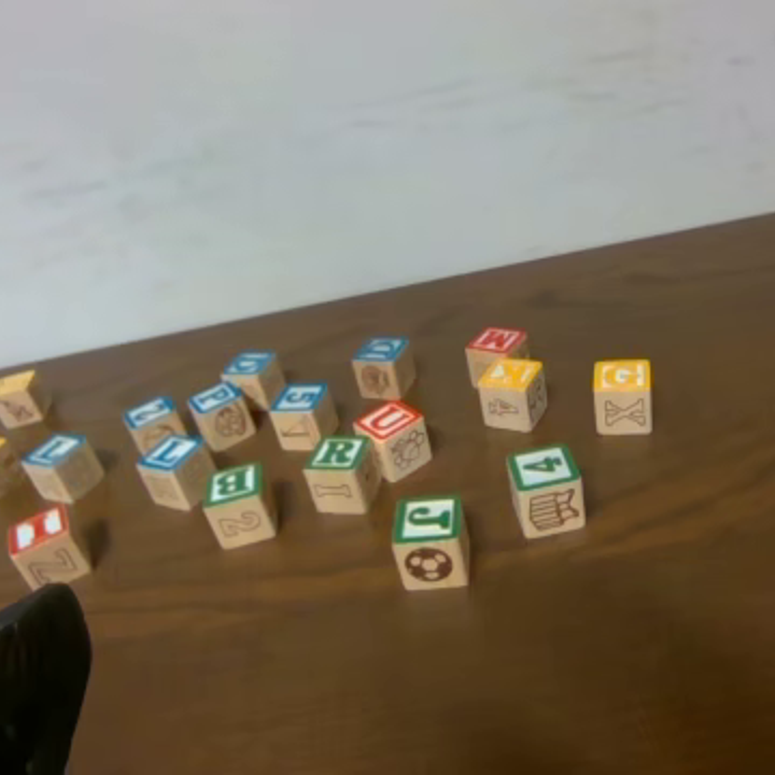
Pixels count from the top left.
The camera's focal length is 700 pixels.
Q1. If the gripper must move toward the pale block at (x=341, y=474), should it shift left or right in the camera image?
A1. Left

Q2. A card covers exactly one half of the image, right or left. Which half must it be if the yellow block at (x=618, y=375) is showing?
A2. Left

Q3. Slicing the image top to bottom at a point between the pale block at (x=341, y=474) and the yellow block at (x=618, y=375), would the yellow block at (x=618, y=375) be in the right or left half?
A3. Right

